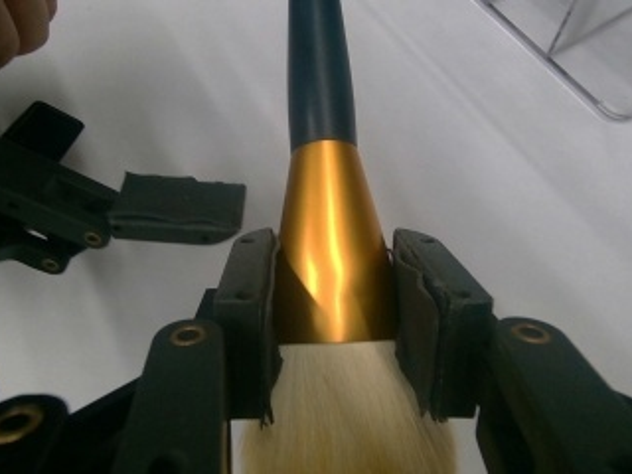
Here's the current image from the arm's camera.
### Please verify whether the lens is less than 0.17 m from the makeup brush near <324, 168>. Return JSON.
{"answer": true}

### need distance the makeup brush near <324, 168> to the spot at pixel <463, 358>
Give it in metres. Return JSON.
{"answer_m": 0.049}

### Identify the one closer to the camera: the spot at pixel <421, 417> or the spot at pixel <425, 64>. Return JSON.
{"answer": "spot at pixel <421, 417>"}

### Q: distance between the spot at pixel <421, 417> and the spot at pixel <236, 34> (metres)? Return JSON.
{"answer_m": 0.211}

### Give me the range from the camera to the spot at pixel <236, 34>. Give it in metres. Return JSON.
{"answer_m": 0.225}

